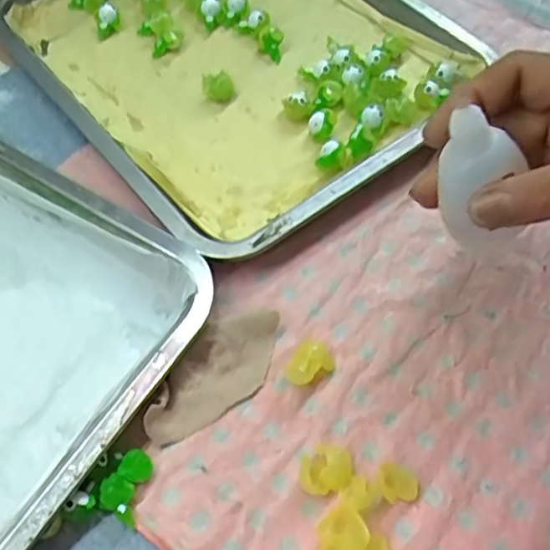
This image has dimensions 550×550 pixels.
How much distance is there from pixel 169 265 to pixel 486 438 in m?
0.192

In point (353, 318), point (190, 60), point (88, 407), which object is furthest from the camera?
point (190, 60)

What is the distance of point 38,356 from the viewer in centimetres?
34.8

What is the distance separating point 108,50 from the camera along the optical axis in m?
0.483

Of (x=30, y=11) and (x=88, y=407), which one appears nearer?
(x=88, y=407)

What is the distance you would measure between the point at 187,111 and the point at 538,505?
12.57 inches

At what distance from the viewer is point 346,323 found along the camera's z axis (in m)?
0.379

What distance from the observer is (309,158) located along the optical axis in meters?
0.431

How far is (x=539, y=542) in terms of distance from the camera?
0.319m

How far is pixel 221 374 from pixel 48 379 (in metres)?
0.094

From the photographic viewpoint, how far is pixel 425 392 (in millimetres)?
356

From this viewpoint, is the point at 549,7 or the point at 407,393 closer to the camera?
the point at 407,393

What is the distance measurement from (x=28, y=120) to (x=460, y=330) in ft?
1.047

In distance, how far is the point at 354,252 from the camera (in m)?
0.403

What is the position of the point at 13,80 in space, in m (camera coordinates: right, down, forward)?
(-0.192, -0.143, 0.464)

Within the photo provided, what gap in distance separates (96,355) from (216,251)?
9.0cm

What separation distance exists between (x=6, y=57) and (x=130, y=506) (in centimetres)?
34.7

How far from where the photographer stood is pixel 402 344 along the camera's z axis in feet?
1.206

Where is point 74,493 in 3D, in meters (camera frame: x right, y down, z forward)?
(-0.097, 0.106, 0.306)

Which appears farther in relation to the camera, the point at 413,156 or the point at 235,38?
the point at 235,38

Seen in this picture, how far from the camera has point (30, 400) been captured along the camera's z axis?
33.4 centimetres

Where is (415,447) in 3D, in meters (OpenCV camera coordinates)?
(0.072, 0.089, 0.338)

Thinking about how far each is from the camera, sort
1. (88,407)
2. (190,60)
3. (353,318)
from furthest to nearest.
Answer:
(190,60)
(353,318)
(88,407)
